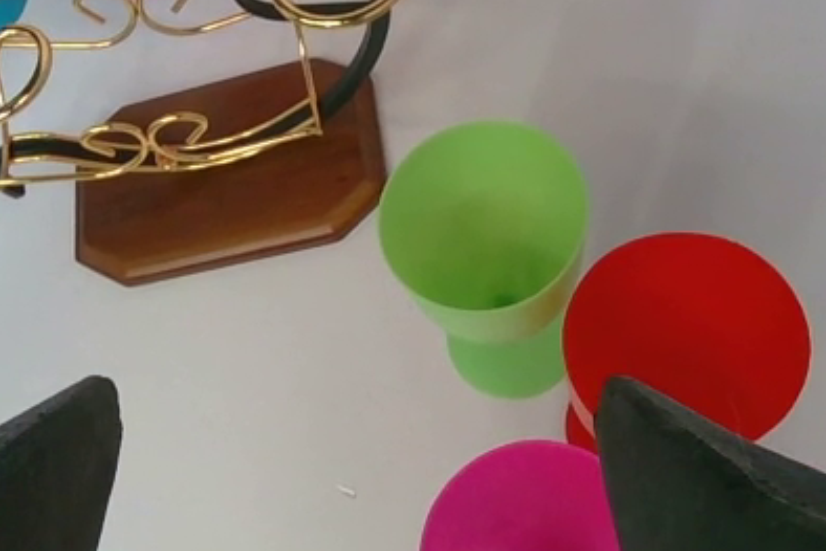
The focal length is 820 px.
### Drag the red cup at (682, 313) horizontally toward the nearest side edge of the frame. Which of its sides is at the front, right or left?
right

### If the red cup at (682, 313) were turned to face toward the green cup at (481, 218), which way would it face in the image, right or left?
left

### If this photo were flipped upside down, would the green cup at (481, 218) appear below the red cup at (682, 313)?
yes

